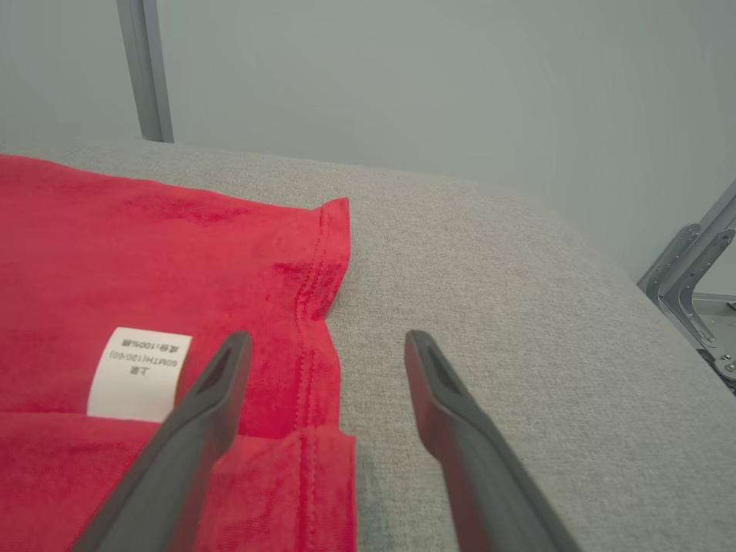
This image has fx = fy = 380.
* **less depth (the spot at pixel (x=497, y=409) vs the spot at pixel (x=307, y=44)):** the spot at pixel (x=497, y=409)
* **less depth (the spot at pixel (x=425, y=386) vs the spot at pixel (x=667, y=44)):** the spot at pixel (x=425, y=386)
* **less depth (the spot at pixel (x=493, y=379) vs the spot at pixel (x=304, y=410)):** the spot at pixel (x=304, y=410)
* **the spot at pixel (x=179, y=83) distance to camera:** 54.3 cm
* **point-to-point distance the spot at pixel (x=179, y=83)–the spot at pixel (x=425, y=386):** 62.2 cm
